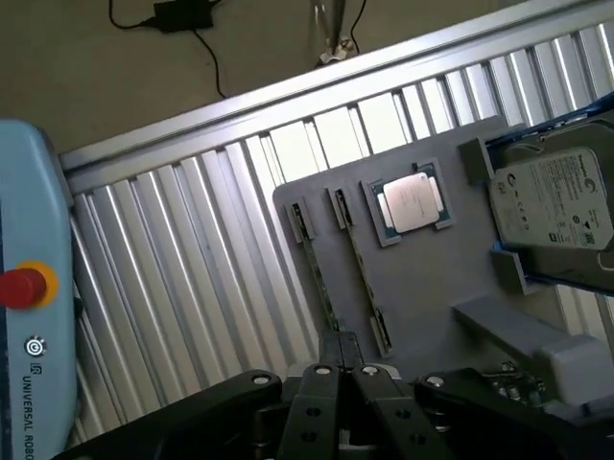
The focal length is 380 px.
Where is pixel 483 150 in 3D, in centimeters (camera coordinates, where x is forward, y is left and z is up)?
(27.8, -13.1, 6.2)

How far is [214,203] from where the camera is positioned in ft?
1.071

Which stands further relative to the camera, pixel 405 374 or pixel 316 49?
pixel 316 49

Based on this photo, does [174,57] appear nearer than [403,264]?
No

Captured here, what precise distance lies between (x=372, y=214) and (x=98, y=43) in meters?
1.219

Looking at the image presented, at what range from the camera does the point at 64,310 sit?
0.944 feet

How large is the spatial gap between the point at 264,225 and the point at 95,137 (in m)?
1.071

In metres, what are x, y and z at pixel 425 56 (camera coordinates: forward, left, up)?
(0.323, -0.103, 0.154)

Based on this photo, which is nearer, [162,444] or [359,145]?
[162,444]

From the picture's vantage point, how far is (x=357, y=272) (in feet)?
1.053

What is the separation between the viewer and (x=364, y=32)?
113.5 cm

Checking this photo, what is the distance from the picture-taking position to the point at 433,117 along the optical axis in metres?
0.322

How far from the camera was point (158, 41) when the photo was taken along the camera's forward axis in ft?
3.719

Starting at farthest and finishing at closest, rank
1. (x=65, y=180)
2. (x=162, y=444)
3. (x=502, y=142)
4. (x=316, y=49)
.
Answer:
(x=316, y=49) → (x=65, y=180) → (x=502, y=142) → (x=162, y=444)

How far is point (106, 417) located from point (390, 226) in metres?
0.301

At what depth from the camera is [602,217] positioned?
0.203 meters

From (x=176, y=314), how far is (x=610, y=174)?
32.0 centimetres

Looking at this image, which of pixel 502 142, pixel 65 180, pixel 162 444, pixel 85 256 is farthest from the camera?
pixel 85 256

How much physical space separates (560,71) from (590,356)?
0.845ft

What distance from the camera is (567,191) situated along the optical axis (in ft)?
0.728

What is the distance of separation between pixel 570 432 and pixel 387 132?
27.6 centimetres

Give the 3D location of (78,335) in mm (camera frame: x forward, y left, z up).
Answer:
(329, 201, -89)

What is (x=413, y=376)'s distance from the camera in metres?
0.325
